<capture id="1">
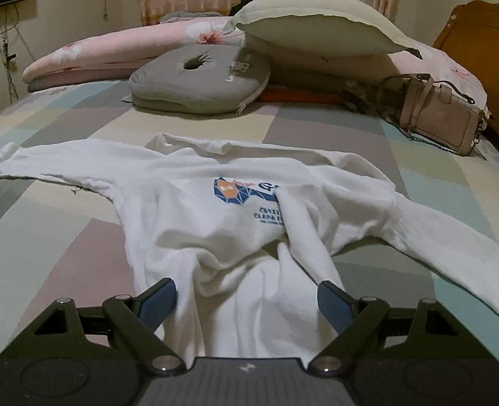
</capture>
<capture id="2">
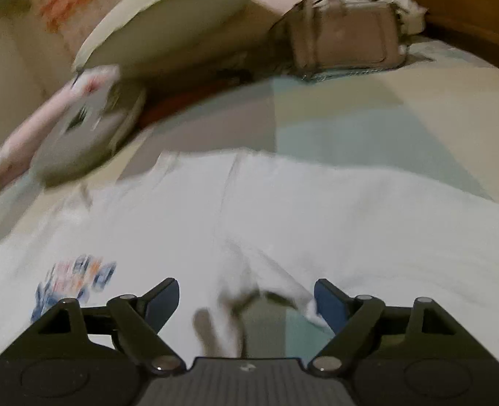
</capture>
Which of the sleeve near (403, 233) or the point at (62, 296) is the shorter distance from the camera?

the sleeve near (403, 233)

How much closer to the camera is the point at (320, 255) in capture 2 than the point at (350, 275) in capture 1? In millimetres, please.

94 mm

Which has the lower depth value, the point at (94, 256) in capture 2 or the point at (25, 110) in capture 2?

the point at (94, 256) in capture 2

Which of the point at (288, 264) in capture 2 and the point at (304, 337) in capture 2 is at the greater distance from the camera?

the point at (288, 264) in capture 2

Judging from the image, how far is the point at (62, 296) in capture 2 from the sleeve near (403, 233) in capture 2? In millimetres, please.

311 mm

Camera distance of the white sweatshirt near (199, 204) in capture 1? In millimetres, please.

226 mm

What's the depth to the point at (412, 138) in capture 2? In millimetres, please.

237 mm

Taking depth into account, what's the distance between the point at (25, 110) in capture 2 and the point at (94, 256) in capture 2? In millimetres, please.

2518 mm

